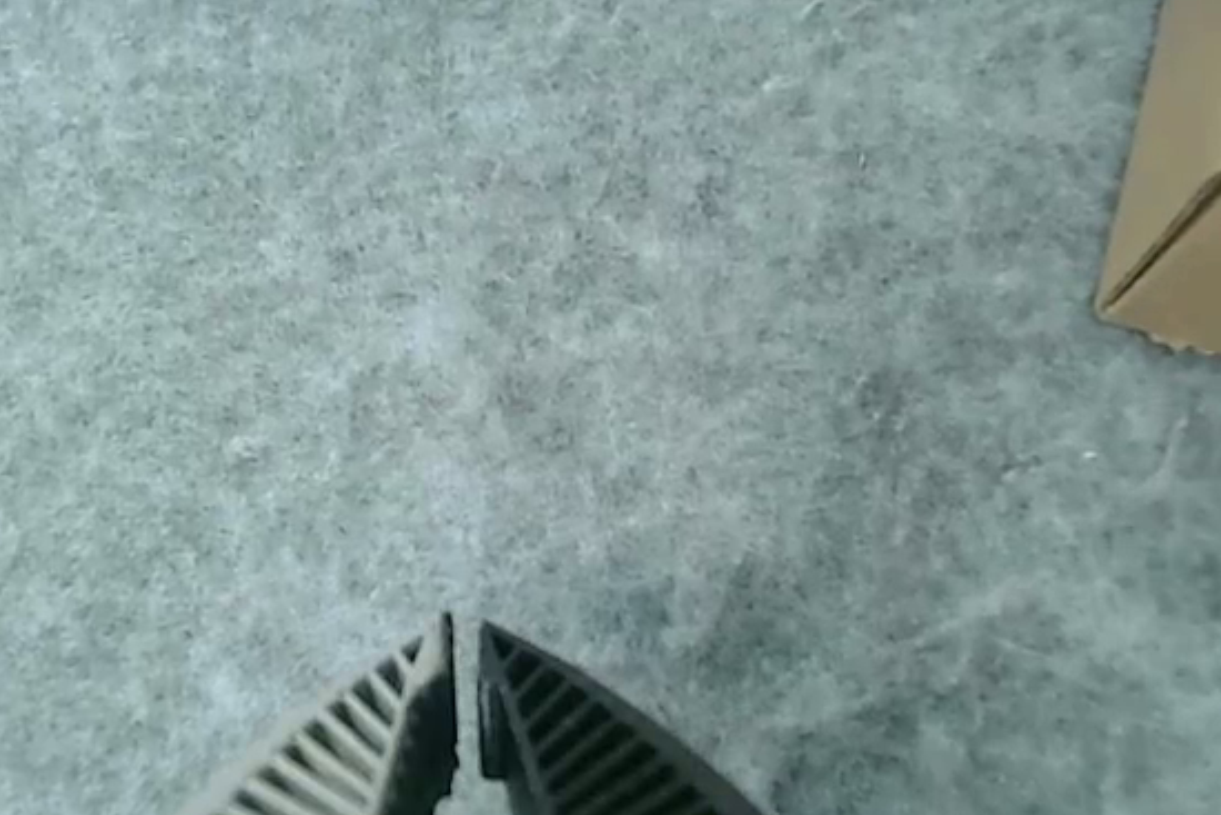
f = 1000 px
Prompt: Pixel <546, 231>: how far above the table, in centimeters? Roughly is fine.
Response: 0 centimeters

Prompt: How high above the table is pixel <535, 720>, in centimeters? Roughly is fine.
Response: 5 centimeters

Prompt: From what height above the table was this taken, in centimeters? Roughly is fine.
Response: 17 centimeters

